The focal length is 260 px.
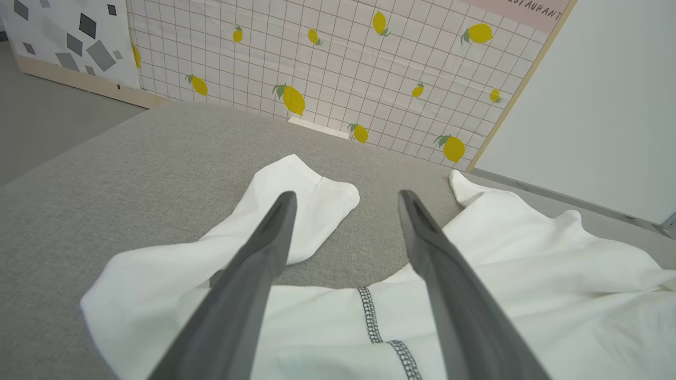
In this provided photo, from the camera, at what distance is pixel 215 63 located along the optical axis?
2.769ft

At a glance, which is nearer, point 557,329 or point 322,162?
point 557,329

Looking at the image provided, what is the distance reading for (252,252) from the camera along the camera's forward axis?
0.076 m

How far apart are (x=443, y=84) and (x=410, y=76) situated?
0.349ft

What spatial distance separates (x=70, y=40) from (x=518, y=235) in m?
1.386

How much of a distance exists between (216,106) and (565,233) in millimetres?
509

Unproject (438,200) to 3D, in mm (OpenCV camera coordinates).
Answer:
(126, 25, 321)

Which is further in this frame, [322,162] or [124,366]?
[322,162]

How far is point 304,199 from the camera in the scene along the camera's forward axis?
254 mm

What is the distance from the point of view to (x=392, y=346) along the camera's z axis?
0.164m

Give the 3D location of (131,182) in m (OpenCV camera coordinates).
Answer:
(-0.191, 0.003, 0.232)

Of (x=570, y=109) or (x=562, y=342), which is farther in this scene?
(x=570, y=109)

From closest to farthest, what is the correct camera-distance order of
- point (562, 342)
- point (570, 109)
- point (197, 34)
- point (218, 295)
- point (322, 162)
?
point (218, 295) < point (562, 342) < point (322, 162) < point (197, 34) < point (570, 109)

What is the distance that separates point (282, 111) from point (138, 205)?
0.747 metres

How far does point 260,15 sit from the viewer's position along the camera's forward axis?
2.457ft

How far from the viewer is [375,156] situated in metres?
0.383

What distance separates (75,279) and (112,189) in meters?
0.091

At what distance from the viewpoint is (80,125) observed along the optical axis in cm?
80.9

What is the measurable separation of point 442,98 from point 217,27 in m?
0.738

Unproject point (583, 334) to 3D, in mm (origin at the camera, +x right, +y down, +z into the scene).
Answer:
(209, 132, 205)

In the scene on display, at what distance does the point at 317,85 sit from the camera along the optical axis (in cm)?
84.6

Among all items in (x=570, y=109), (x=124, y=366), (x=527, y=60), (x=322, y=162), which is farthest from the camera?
(x=570, y=109)

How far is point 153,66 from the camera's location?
2.864 feet
